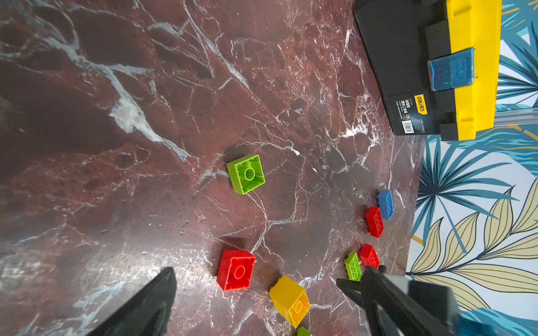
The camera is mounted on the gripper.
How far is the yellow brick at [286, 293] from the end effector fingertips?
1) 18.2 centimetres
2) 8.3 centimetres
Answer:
1
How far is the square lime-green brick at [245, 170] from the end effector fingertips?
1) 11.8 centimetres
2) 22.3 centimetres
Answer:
1
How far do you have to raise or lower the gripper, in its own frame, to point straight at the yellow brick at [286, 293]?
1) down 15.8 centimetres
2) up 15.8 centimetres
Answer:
1
